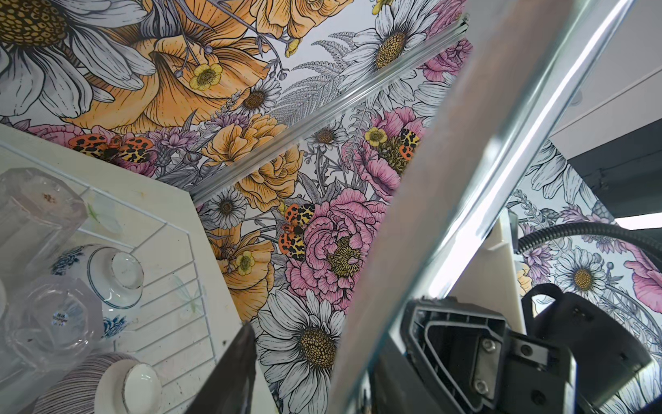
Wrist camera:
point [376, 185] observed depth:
79.6 centimetres.
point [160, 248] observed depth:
52.7 centimetres.
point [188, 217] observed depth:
68.7 centimetres.
